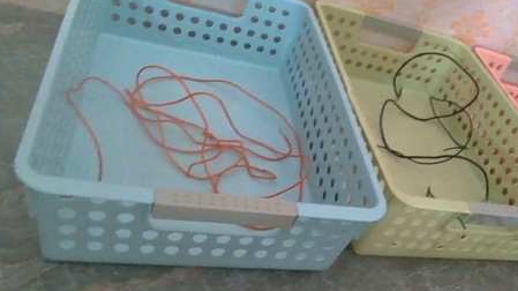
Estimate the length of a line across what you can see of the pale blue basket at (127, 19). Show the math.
True size ≈ 21.2 cm
Opposite edges: (35, 102), (353, 115)
Size in pixels = √((353 - 35)² + (115 - 102)²) = 318 px
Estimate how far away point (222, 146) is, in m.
0.39
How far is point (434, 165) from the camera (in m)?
0.50
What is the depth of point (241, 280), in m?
0.32
